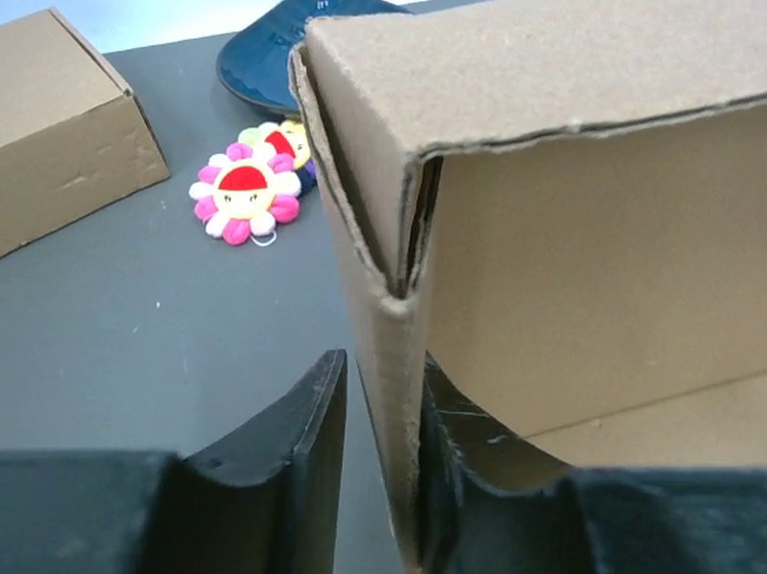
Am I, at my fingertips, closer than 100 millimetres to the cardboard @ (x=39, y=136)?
No

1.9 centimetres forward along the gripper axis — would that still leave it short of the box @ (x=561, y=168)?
Yes

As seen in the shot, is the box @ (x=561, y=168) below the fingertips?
No

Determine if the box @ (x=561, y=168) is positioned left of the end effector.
No

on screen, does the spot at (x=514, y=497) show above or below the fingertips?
Below

